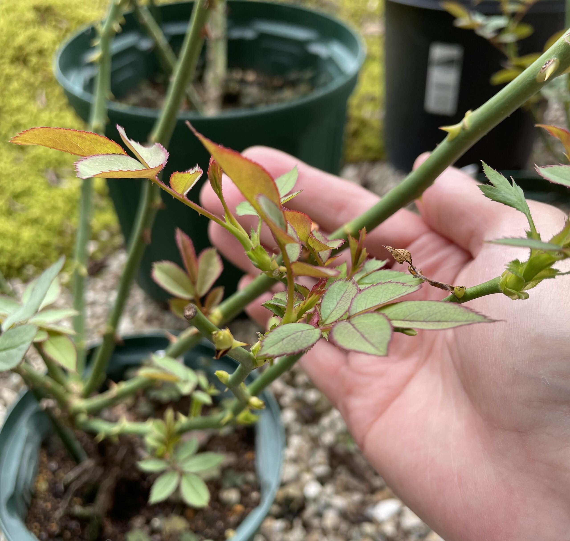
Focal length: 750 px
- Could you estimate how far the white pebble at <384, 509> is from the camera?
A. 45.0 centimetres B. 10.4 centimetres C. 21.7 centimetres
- A. 45.0 centimetres
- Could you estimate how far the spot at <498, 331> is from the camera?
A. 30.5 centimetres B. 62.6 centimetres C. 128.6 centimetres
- A. 30.5 centimetres
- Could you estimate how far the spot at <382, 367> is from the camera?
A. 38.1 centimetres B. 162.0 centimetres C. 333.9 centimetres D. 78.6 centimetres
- A. 38.1 centimetres
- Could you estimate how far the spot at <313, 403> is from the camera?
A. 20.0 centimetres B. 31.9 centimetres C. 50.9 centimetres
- C. 50.9 centimetres
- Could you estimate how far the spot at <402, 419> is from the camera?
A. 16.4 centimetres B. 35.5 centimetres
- B. 35.5 centimetres
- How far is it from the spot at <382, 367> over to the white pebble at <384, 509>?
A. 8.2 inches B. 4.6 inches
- B. 4.6 inches
